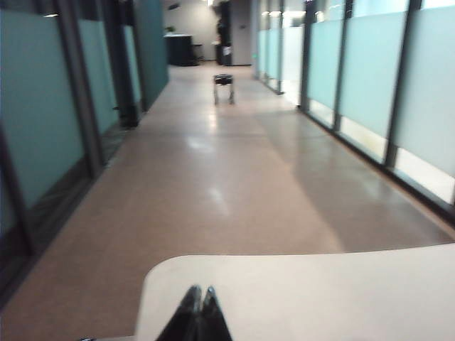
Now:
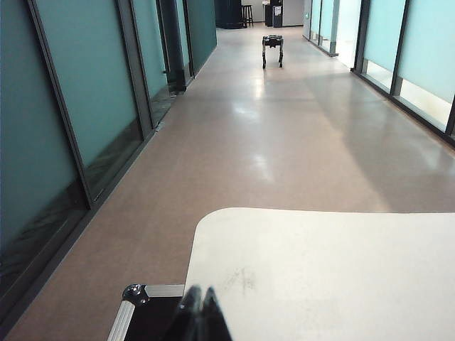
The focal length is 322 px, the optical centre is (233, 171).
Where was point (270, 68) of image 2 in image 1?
[222, 104]
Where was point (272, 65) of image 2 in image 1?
[224, 102]
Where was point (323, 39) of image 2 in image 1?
[270, 78]
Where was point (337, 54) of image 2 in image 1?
[284, 92]
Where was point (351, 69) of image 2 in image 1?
[297, 106]
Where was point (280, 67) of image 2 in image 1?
[231, 104]
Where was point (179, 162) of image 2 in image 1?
[131, 199]
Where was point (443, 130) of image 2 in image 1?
[380, 162]
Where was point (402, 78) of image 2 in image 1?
[342, 115]
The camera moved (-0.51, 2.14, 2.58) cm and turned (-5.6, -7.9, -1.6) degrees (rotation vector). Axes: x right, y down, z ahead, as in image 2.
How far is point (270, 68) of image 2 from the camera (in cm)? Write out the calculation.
Match in image 1: (222, 104)
Lens distortion: small
Without the rotation = (222, 104) rotated by (5.6, 7.9, 1.6) degrees = (269, 70)
Shift in y = 70 - 68 = 2 px, too small to triangulate
Depth ≈ 487.0 cm
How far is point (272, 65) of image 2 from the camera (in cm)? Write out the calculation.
Match in image 1: (224, 102)
Lens distortion: small
Without the rotation = (224, 102) rotated by (5.6, 7.9, 1.6) degrees = (271, 68)
Shift in y = 68 - 65 = 3 px, too small to triangulate
Depth ≈ 502.1 cm
